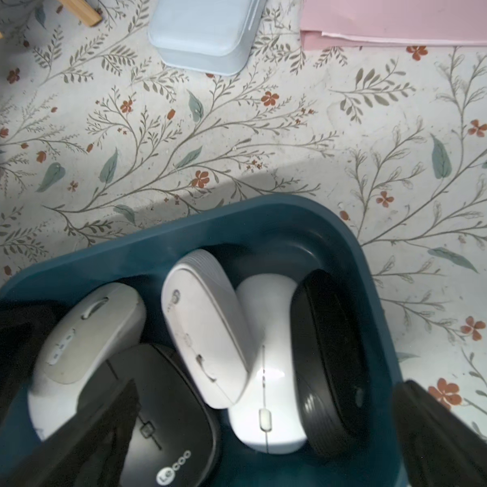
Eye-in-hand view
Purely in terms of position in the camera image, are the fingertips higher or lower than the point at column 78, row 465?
higher
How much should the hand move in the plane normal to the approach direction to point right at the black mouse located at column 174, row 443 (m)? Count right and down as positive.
-0.053, 0.079
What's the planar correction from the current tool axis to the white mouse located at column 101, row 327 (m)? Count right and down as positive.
-0.110, 0.041
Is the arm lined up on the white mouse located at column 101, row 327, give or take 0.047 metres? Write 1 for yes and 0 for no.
0
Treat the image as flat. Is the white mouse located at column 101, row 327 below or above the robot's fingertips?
above
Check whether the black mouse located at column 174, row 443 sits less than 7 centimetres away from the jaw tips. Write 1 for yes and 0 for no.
0
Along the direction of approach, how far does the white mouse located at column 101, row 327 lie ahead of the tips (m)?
0.073
